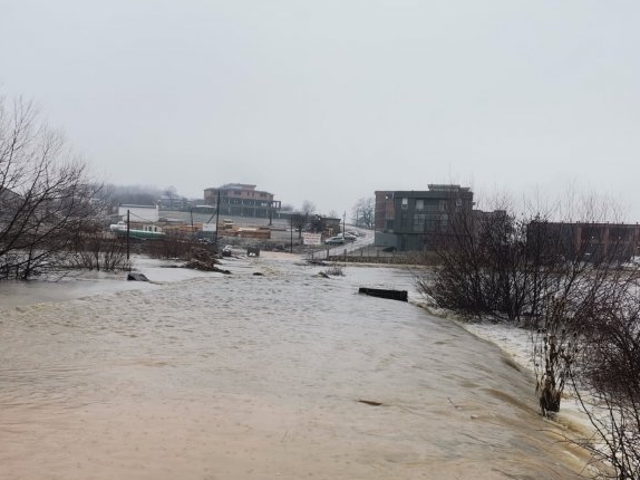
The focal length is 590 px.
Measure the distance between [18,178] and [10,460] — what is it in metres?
20.4

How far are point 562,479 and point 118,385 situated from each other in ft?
18.4

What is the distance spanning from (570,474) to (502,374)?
5.03 metres

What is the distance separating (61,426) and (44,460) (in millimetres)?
991

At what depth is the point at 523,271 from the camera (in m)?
18.7

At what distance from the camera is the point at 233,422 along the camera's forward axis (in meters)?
6.60

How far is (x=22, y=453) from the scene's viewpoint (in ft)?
17.0

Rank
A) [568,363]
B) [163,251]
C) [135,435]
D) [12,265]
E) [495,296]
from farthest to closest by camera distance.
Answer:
[163,251] → [12,265] → [495,296] → [568,363] → [135,435]

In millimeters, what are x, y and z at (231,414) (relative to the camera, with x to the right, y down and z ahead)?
(-1058, 2085, 6902)

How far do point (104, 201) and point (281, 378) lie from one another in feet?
83.0

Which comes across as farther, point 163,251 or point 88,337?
point 163,251

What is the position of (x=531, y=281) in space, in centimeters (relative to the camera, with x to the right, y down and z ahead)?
(671, 136, 1896)

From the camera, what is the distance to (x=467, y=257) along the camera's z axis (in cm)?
2001

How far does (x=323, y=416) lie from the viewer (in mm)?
7124

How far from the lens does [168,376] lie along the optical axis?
28.3 ft

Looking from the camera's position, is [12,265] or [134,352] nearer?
[134,352]

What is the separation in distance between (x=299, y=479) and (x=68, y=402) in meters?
3.43

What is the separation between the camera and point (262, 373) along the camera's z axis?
30.5 feet

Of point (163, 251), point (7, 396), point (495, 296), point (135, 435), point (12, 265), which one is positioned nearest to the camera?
point (135, 435)

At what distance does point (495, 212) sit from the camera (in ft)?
65.3

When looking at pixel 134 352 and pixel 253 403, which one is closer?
pixel 253 403

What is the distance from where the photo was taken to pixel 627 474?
536cm

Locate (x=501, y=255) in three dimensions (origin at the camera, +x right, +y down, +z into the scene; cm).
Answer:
(579, 51, 1910)
